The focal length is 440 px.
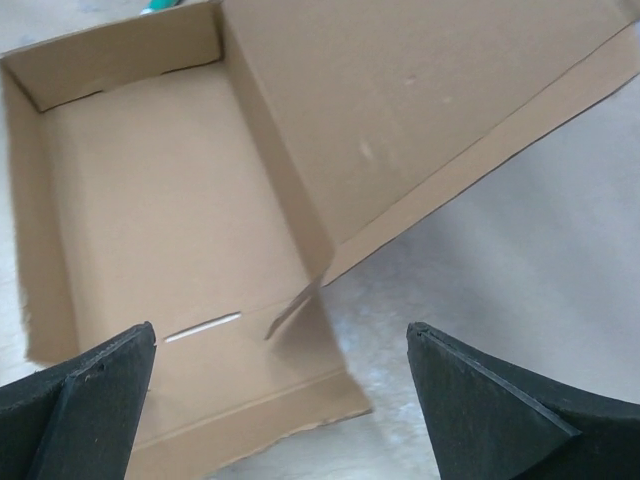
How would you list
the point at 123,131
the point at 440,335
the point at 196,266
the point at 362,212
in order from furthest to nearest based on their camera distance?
the point at 123,131, the point at 196,266, the point at 362,212, the point at 440,335

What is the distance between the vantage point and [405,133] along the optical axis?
0.805 ft

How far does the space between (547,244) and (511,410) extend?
31.7 centimetres

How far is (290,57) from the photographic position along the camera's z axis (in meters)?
0.31

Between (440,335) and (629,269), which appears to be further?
(629,269)

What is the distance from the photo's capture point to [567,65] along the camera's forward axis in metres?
0.20

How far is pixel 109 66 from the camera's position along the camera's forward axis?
14.99 inches

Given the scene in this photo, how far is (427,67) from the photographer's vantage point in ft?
0.79

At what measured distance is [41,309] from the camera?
277mm

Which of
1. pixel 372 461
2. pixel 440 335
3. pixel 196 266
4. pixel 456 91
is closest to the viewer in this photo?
pixel 440 335

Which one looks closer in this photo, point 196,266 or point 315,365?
point 315,365

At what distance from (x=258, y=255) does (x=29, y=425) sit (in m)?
0.27

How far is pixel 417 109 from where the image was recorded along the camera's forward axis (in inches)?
9.49

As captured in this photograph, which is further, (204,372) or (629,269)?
(629,269)

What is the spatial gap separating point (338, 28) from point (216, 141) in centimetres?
15.3

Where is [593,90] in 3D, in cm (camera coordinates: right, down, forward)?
(10.2, -5.6, 16.9)

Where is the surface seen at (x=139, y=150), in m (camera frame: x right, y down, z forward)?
(-0.161, -0.080, 0.375)

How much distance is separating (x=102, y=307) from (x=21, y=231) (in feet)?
0.26

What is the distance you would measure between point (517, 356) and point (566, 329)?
45mm

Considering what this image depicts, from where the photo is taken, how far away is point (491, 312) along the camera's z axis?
0.34m

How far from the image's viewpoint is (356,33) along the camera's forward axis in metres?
0.27

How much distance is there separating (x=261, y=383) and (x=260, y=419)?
0.03 m

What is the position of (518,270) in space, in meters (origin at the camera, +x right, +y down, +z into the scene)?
(0.154, 0.024, 0.350)
